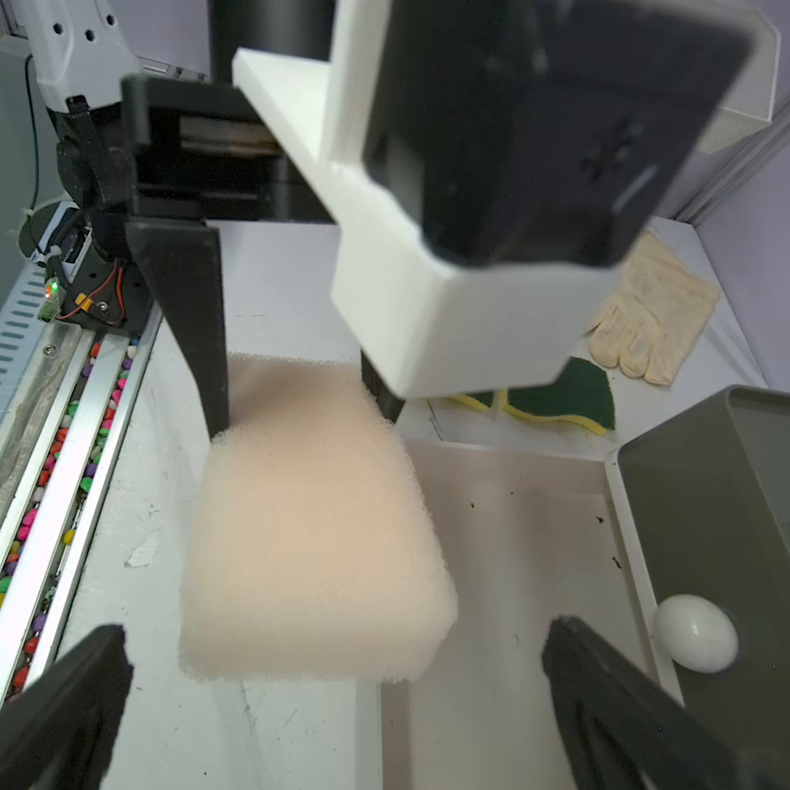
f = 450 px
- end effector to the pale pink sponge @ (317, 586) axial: 1.5 centimetres.
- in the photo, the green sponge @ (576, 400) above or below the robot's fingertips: Above.
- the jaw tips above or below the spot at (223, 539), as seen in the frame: Below.
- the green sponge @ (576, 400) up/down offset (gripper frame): Down by 12.3 centimetres.
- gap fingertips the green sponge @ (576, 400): 43.3 centimetres.
